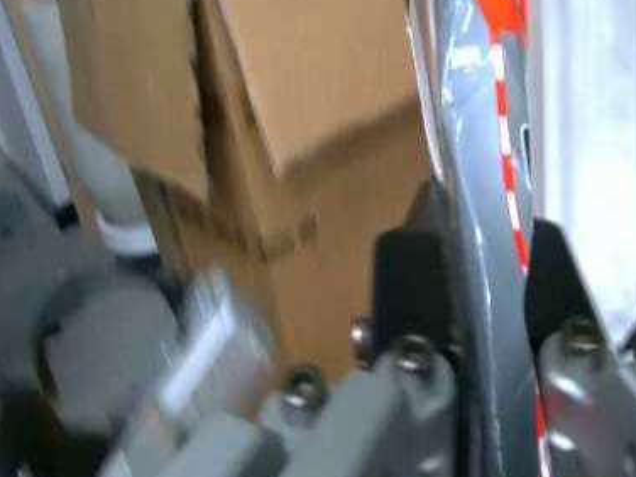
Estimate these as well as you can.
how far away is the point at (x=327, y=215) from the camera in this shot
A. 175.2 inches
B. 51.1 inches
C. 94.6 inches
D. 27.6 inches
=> D. 27.6 inches
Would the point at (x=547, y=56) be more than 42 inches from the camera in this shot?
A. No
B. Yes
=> A. No
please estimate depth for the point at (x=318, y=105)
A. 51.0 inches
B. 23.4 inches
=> B. 23.4 inches
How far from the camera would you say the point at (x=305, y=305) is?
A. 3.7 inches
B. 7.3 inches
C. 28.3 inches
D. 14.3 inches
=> C. 28.3 inches
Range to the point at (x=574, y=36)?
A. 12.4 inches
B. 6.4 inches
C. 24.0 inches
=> C. 24.0 inches
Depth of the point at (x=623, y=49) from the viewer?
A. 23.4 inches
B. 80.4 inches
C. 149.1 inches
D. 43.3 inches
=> A. 23.4 inches
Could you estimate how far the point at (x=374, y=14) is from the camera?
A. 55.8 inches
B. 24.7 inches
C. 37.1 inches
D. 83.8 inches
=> B. 24.7 inches
